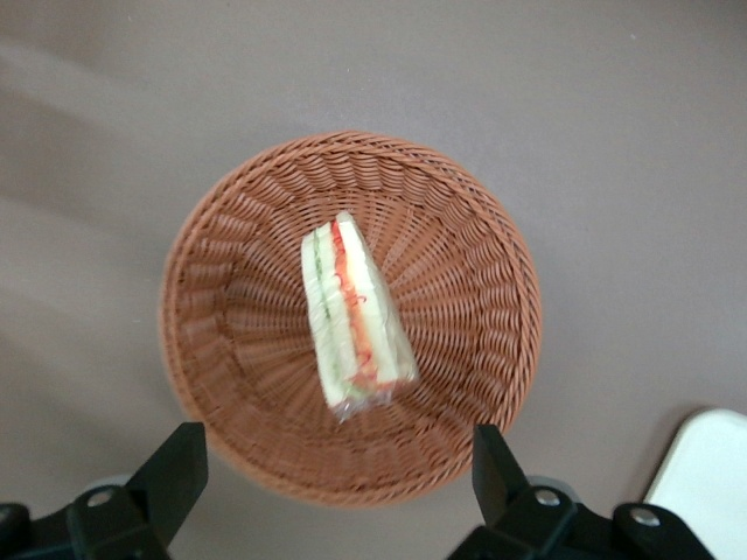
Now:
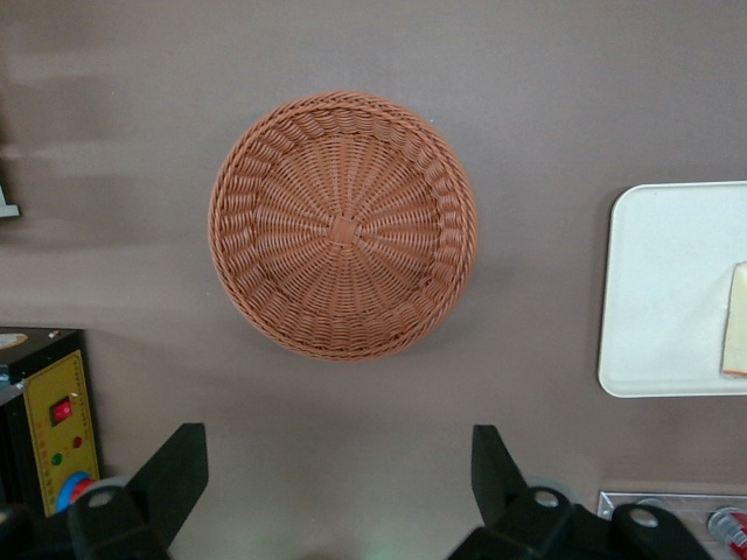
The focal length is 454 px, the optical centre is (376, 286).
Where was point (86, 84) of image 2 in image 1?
out of view
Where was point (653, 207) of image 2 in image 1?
[729, 442]
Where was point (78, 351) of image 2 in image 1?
out of view
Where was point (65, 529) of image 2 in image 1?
on the gripper
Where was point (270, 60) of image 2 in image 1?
[350, 71]
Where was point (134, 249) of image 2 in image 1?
[64, 223]
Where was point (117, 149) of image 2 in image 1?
[101, 90]
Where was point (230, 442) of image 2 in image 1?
hidden
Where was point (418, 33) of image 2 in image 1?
[543, 123]
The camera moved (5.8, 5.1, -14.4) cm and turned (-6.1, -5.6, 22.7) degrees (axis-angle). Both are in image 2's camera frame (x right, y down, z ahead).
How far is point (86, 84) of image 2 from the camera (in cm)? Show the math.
Match in image 1: out of view, so can't triangulate
Depth by eye ≈ 51.8 cm
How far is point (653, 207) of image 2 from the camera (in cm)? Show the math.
Match in image 1: (729, 442)
Lens distortion: small
Corrected for the turn = (729, 442) rotated by (6.1, 5.6, -22.7) degrees = (827, 236)
Disparity in x = 827 − 653 = 174 px
Pixels from centre = 827 − 376 = 451 px
Depth = (focal length × move right − pixels from centre × move ahead) ÷ disparity = (454 × 5.8 − 451 × (-14.4)) ÷ 174 = (2633.2 − (-6494.4)) ÷ 174 = 9127.6 ÷ 174 = 52.5 cm
